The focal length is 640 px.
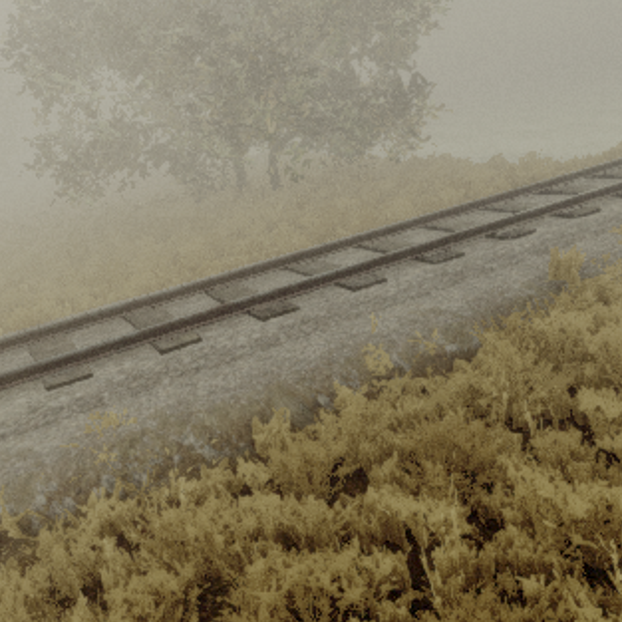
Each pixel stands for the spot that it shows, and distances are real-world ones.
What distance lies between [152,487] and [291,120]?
12449mm

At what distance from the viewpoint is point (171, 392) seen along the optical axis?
6.82 meters

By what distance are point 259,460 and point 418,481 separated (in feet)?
5.62

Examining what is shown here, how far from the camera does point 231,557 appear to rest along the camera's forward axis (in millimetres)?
4598

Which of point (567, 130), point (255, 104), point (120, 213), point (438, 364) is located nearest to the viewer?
point (438, 364)

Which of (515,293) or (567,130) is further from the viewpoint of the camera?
(567,130)

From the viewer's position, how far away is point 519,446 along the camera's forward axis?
18.8 ft

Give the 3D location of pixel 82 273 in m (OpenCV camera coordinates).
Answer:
(-5.45, -0.87, 14.61)

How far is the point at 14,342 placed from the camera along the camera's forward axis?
8537mm

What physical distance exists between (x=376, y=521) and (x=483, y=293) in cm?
434

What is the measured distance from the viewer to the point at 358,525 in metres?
4.81

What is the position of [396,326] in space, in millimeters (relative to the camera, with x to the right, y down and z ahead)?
(982, 209, 7739)

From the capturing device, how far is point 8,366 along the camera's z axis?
314 inches

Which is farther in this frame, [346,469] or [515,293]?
[515,293]

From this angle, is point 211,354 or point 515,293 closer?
point 211,354

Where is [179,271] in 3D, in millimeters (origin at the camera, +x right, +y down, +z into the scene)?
(-2663, -769, 12519)

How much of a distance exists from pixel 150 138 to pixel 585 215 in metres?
14.0

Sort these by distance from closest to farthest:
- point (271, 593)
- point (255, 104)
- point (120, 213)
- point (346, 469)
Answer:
point (271, 593) < point (346, 469) < point (255, 104) < point (120, 213)

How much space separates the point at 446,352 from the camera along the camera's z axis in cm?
741

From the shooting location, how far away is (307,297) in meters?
8.86

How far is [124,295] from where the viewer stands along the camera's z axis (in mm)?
12282
